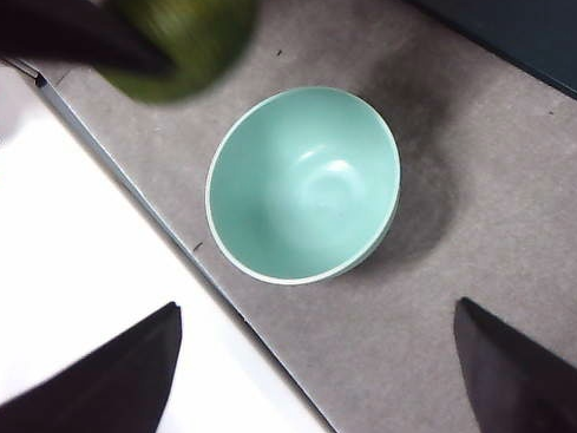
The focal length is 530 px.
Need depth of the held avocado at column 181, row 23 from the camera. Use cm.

It's about 15.8 cm away.

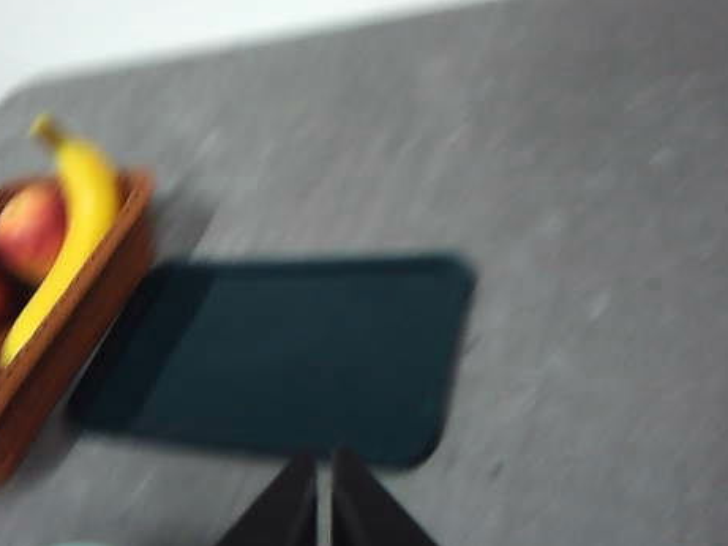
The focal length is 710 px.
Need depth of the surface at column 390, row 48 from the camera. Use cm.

It's about 69.8 cm away.

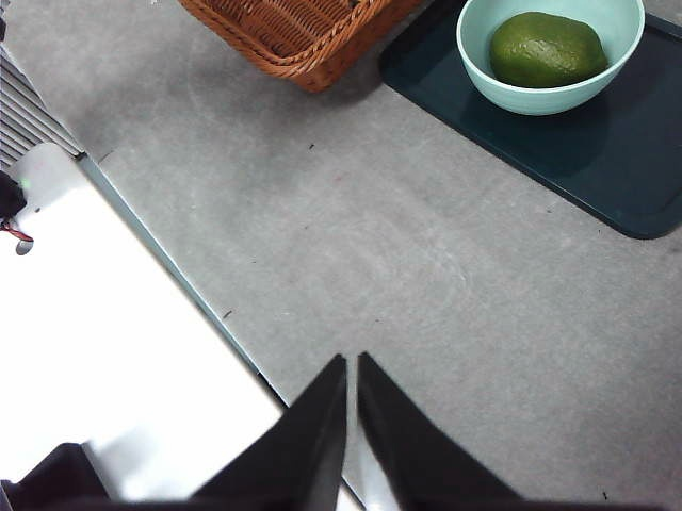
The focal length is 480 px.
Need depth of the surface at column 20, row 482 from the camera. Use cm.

It's about 33.4 cm away.

